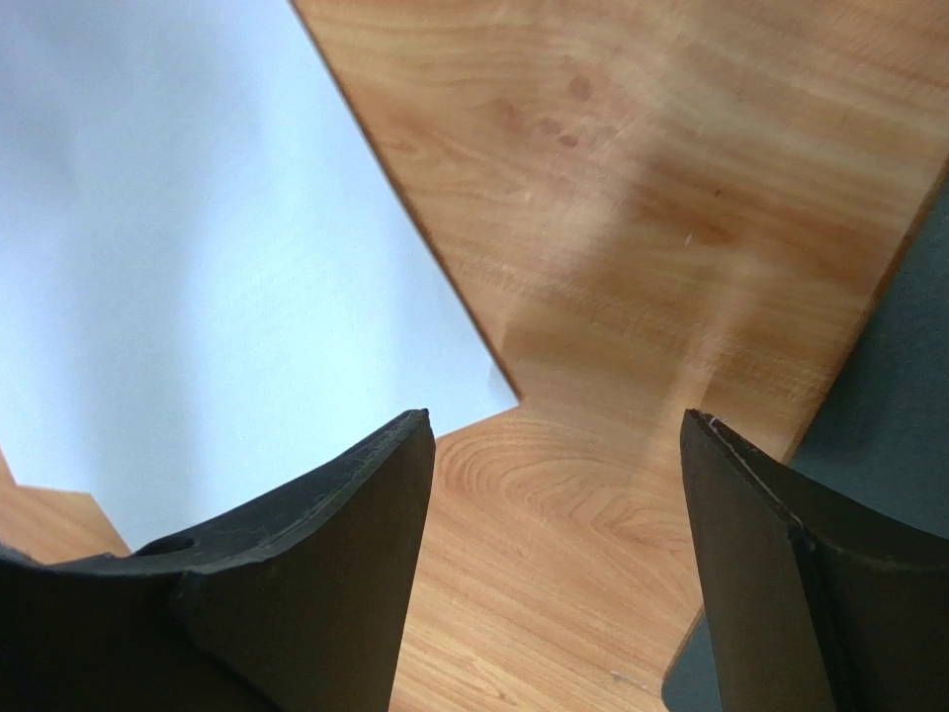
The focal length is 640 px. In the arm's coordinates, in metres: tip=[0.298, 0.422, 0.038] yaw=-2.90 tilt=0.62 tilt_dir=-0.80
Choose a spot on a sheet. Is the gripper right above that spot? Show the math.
Sheet: at (197, 308)
Spot straight below the gripper: (580, 393)
Gap right in the image ≈ -0.131 m
Gap up in the image ≈ 0.012 m
Image right, in the arm's axes = (cos(yaw), sin(yaw)) = (cos(-2.90), sin(-2.90)) = (-0.971, -0.239)
Image up, in the arm's axes = (-sin(yaw), cos(yaw)) = (0.239, -0.971)
Move = gap right × image right + gap up × image up = -0.131 × (-0.971, -0.239) + 0.012 × (0.239, -0.971) = (0.130, 0.020) m
Target = tip + move = (0.298, 0.422) + (0.130, 0.020) = (0.428, 0.442) m
Length of the move = √(0.130² + 0.020²) = 0.132 m
Lined up (within 0.02 m)? 0.132 ≥ 0.02, so no
